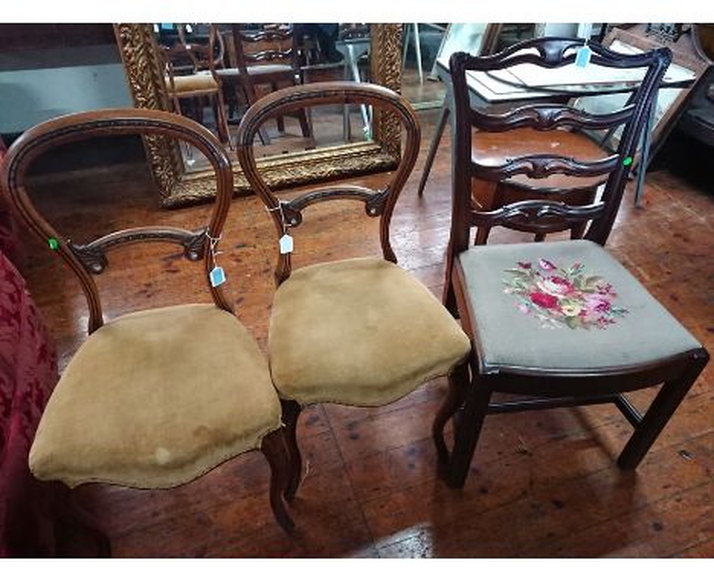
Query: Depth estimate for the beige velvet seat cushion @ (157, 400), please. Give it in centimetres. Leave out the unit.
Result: 108.1
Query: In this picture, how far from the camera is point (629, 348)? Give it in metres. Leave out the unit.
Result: 1.171
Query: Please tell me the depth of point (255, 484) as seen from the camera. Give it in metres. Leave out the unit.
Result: 1.423
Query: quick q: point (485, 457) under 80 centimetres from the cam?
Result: No
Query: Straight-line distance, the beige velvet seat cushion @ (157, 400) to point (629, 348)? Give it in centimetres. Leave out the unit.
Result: 87.5
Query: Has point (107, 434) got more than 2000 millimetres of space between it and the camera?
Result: No
